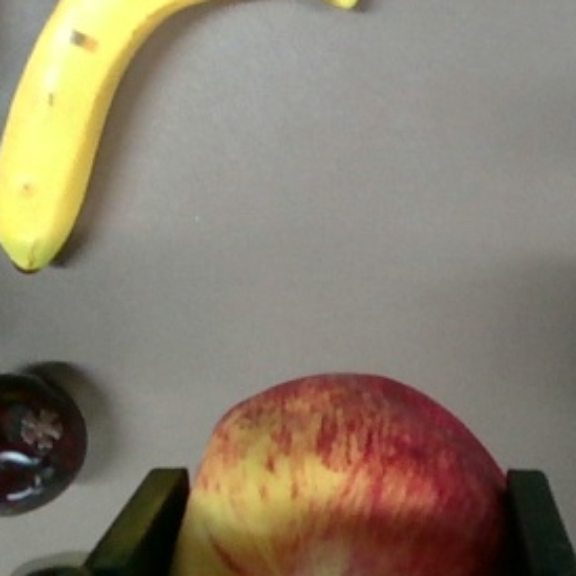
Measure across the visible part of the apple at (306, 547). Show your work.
Real size ≈ 5.4 cm
Edges: (177, 547), (503, 547)
Apparent size = 503 − 177 = 326 px
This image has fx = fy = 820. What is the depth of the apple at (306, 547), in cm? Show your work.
Depth = focal length × real size ÷ apparent size = 820 × 5.4 ÷ 326 = 13.6 cm
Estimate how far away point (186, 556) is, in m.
0.133
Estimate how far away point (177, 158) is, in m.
0.362
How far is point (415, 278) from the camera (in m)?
0.363
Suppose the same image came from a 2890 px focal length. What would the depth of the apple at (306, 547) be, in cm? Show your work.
Depth = focal length × real size ÷ apparent size = 2890 × 5.4 ÷ 326 = 47.9 cm
